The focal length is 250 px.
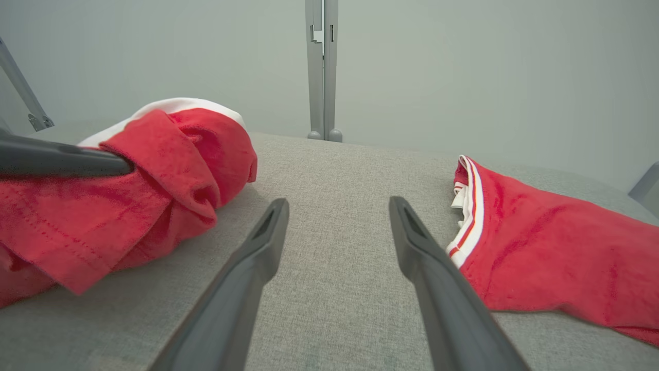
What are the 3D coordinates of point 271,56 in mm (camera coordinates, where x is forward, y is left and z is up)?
(623, 143, 314)

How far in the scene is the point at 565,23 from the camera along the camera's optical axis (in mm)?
487

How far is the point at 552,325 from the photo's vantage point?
0.17m

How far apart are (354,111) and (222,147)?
1.782 feet

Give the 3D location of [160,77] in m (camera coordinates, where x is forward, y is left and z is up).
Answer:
(0.701, 0.474, 0.300)

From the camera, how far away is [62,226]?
11.4 centimetres

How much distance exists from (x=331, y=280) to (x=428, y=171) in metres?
0.21

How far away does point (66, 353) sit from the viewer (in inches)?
6.17

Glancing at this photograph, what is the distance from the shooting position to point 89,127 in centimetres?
45.8

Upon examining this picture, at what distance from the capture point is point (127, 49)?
2.194 feet

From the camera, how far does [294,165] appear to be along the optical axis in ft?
1.10

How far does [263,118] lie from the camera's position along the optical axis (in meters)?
0.72

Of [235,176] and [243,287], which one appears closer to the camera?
[243,287]

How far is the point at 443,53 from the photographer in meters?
0.56

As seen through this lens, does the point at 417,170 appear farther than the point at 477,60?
No

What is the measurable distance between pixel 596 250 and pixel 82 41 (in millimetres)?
1119

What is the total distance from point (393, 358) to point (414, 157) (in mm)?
280

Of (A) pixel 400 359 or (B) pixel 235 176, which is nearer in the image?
(A) pixel 400 359

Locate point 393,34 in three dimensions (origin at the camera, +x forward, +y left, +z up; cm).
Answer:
(55.9, -14.2, 33.4)

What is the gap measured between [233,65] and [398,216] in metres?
0.70

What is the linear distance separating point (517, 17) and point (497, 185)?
0.47 meters

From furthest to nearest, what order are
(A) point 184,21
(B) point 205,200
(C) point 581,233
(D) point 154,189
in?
(A) point 184,21 > (C) point 581,233 > (B) point 205,200 > (D) point 154,189

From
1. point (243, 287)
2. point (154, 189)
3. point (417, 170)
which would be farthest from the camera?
point (417, 170)
